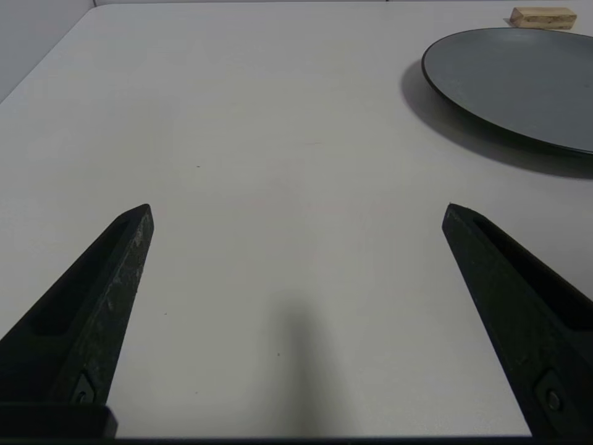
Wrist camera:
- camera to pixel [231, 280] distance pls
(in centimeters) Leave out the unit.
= 26
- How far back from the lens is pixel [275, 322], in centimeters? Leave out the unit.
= 24
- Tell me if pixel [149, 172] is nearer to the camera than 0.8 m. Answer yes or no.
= yes
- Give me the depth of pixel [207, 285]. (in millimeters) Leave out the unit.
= 255
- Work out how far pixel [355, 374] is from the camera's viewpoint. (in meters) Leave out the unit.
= 0.22
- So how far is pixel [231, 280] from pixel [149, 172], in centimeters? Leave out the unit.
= 14
